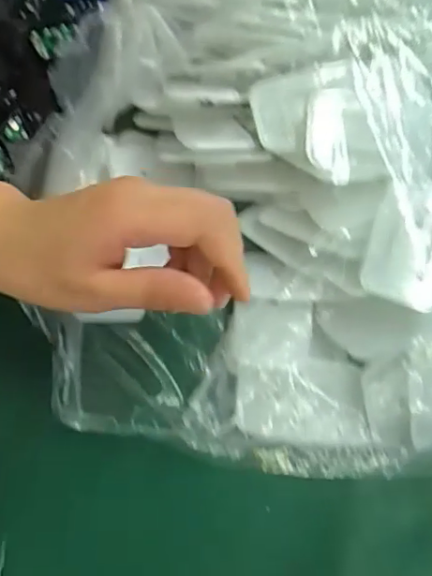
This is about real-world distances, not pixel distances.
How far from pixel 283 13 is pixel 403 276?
0.547ft

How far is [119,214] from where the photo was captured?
8.91 inches

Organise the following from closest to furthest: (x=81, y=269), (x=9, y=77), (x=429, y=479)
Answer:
(x=81, y=269)
(x=429, y=479)
(x=9, y=77)

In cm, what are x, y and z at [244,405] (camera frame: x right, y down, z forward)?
(1.5, 6.4, 29.0)

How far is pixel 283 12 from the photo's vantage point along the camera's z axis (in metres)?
0.319

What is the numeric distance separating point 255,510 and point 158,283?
14.6 centimetres

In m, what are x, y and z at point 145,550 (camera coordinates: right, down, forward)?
(-0.041, 0.155, 0.305)

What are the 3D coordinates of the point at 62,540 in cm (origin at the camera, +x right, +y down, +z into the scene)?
(-9.0, 14.9, 30.2)

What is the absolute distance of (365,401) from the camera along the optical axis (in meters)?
0.287

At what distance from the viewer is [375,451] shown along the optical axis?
286 millimetres

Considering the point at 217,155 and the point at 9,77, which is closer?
the point at 217,155

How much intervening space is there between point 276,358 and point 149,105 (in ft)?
0.600

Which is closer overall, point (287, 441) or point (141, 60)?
point (287, 441)

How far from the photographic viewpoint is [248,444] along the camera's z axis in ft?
0.940

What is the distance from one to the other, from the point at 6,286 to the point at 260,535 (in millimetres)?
191

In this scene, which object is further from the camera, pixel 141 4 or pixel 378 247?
pixel 141 4

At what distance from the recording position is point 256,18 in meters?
0.319

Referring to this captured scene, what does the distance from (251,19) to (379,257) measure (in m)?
0.157

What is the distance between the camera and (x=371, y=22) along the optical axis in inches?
12.58

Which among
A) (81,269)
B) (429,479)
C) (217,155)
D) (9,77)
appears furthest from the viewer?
(9,77)

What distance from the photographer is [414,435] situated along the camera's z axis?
28.3 centimetres

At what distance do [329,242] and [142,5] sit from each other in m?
0.183

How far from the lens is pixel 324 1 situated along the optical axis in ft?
1.112
